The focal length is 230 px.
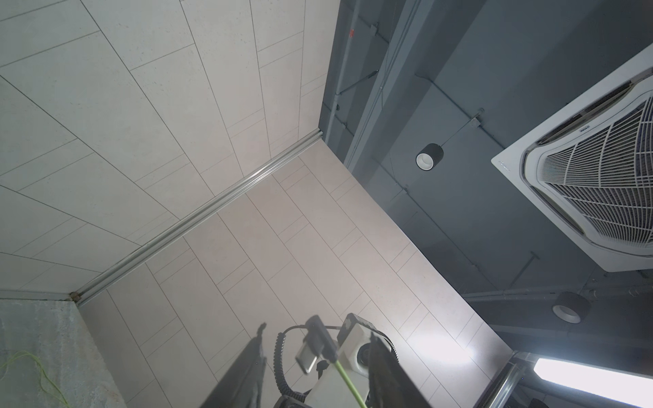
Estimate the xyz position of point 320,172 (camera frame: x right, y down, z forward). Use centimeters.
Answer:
(0.5, -14.1, 88.3)

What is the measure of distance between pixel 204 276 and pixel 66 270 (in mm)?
307

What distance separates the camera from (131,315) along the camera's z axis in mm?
655

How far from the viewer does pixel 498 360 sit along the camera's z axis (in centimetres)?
77.6

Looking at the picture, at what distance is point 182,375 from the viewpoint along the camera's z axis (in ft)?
2.074

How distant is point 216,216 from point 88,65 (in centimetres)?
49.9

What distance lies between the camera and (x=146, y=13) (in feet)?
1.079

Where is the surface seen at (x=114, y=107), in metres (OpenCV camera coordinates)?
(-0.348, -0.166, 0.386)

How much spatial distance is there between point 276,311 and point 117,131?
22.69 inches

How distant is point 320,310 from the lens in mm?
737

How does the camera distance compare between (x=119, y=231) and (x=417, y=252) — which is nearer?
(x=119, y=231)

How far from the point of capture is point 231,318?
0.693 metres

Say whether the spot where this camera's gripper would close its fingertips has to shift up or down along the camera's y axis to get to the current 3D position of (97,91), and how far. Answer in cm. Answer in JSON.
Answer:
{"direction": "up", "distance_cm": 22.6}

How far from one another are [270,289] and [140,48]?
2.027 feet

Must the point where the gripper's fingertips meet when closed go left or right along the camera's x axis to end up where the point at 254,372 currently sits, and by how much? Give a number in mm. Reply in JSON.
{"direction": "left", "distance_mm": 21}

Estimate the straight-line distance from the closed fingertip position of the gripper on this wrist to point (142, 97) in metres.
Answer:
0.502

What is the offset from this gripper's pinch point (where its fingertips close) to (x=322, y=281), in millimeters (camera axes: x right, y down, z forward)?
(9, 170, 670)

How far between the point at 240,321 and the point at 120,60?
0.635m

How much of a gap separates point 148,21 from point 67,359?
2.143 feet

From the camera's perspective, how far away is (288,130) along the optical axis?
0.795m

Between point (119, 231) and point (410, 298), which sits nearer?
point (119, 231)

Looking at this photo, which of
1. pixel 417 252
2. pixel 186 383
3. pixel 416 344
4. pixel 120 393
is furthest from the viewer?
pixel 417 252

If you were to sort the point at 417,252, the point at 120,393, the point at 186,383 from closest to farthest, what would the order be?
the point at 120,393, the point at 186,383, the point at 417,252

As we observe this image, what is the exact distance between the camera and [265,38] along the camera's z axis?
1.597 feet

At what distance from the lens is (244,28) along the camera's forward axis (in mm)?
440

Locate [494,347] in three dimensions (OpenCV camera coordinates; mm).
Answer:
(608, 439, 787)

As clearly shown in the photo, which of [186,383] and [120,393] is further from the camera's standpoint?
[186,383]
